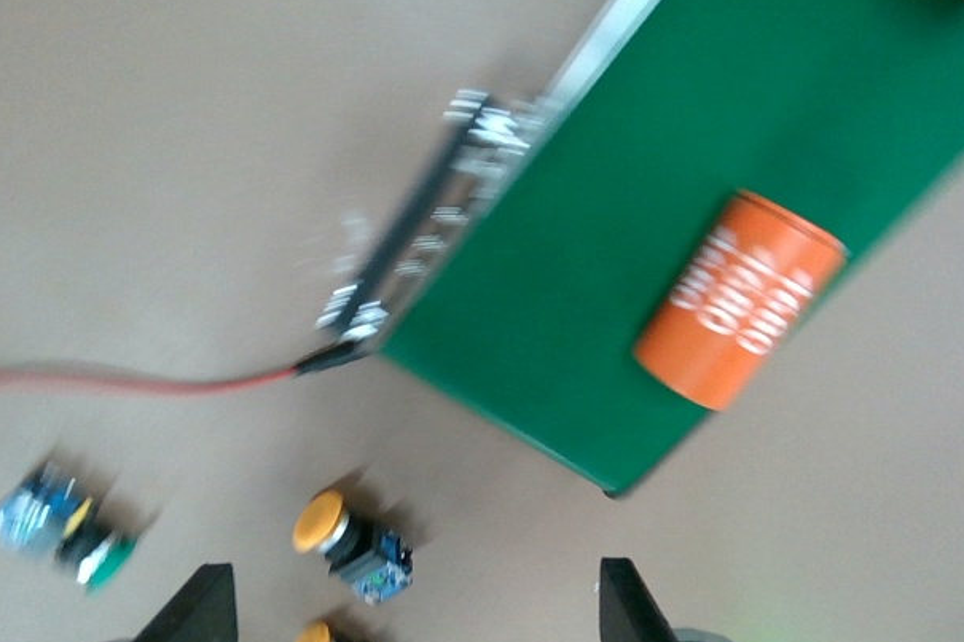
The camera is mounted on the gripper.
<question>Turn the image upside down: which of the orange cylinder at column 754, row 274 or the yellow-capped button at column 322, row 516 would now appear lower?</question>
<answer>The orange cylinder.</answer>
<question>If the camera's view of one object were obstructed by the other after lining them up, which would be doing the obstructing, the yellow-capped button at column 322, row 516 or the orange cylinder at column 754, row 274?</question>
<answer>The orange cylinder.</answer>
<question>From which side should air be blown at the yellow-capped button at column 322, row 516 to move it toward the photo's middle, right or left?</question>
<answer>Left.</answer>
<question>Suppose the yellow-capped button at column 322, row 516 and the orange cylinder at column 754, row 274 trade spots. Would the yellow-capped button at column 322, row 516 then be the one farther right in the image?</question>
<answer>Yes.</answer>
